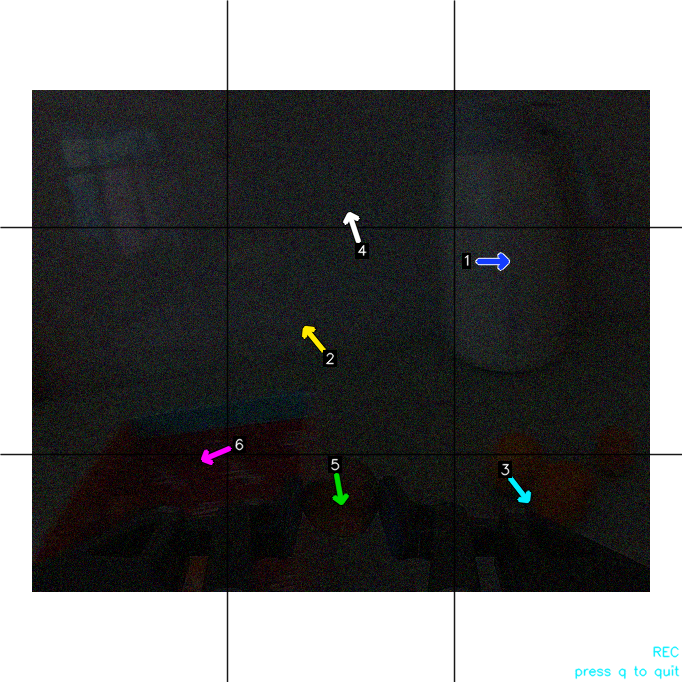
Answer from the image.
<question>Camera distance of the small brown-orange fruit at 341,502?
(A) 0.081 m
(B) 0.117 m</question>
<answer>B</answer>
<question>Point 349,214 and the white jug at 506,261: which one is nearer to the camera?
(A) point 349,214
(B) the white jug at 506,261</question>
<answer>B</answer>
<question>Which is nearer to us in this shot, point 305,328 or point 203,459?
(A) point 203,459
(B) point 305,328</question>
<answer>A</answer>
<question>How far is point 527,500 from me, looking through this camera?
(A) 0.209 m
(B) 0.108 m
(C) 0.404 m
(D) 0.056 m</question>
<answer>A</answer>
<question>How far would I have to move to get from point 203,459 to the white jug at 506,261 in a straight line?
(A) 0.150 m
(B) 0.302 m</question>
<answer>B</answer>
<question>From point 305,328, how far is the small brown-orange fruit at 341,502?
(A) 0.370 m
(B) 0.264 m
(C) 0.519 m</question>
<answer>A</answer>
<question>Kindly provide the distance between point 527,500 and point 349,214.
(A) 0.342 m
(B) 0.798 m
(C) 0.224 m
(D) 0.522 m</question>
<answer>A</answer>
